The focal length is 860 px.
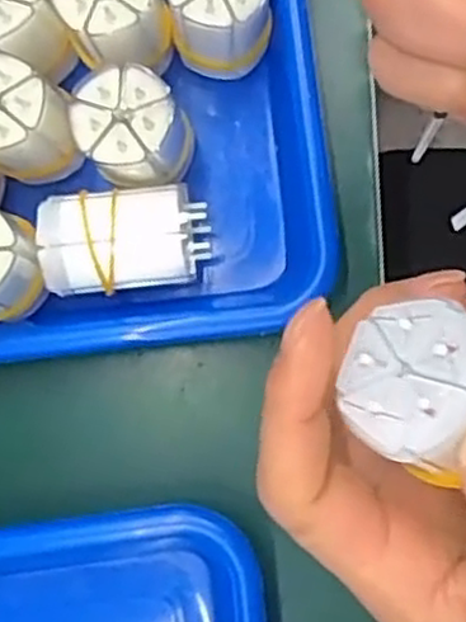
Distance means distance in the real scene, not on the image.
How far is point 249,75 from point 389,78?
6.05 inches

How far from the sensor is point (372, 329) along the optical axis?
0.210 m

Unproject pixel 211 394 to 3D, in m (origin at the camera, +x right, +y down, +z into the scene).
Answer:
(-0.009, 0.034, 0.371)

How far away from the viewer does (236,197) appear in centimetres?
37.0

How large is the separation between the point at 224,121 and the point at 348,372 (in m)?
0.192

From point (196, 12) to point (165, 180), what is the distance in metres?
0.070

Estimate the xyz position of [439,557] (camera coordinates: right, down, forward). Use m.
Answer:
(0.052, 0.062, 0.219)

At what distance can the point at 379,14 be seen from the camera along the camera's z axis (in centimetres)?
21.6

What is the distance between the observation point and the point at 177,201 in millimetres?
342

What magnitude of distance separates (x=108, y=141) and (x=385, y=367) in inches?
6.18

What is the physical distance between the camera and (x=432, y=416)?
194mm

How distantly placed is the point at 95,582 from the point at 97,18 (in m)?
0.220

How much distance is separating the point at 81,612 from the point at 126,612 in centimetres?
1.8

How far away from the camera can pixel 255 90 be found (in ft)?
1.209

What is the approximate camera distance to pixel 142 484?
368 millimetres

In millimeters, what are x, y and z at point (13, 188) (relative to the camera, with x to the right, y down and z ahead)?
(-89, -51, 358)

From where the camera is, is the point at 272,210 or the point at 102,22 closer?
the point at 102,22

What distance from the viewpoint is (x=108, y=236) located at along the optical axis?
0.334 m

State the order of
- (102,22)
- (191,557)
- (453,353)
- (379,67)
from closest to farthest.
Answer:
(453,353) → (379,67) → (102,22) → (191,557)

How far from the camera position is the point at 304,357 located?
0.199 metres

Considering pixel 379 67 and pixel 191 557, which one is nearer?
pixel 379 67

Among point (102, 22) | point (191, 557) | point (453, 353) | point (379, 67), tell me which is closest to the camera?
point (453, 353)

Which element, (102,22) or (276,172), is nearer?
(102,22)
